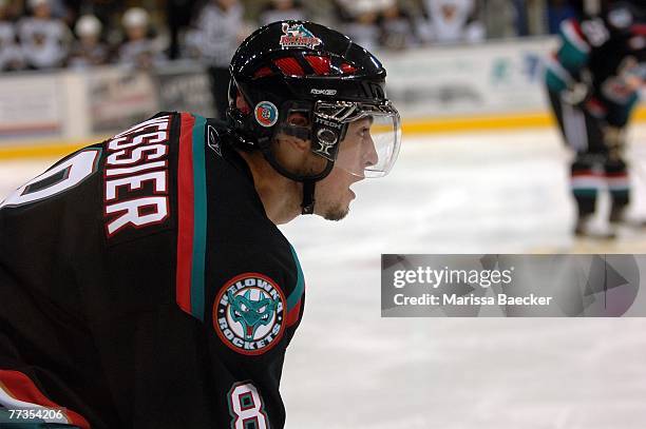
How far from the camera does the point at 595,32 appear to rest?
29.9 feet

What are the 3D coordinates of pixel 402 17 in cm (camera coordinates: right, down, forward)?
(69, -170, 1597)

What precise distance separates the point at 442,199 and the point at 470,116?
463 centimetres

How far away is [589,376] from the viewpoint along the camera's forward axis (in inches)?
169

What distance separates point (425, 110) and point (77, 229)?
42.9 ft

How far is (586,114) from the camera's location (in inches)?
370

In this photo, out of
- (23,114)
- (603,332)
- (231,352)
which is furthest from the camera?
(23,114)

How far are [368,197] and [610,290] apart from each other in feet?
25.8

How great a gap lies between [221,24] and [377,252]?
8.02 metres

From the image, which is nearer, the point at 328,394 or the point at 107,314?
the point at 107,314

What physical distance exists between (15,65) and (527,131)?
180 inches

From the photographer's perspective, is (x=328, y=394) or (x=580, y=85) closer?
(x=328, y=394)

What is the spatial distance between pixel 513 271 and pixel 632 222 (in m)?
6.63

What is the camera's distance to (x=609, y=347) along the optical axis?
13.3 ft

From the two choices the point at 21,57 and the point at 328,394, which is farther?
the point at 21,57

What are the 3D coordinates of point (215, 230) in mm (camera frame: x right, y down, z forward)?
(-125, 19, 2170)

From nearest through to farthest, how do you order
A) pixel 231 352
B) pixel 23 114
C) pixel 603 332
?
pixel 231 352 → pixel 603 332 → pixel 23 114

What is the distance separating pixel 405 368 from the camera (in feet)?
15.6

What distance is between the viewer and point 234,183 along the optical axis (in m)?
2.28

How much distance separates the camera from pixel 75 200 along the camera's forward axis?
7.44 feet

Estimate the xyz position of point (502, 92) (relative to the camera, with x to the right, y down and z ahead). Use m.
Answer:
(1.47, -1.00, 15.20)

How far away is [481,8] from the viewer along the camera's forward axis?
16.1 metres

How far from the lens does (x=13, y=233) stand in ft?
7.57
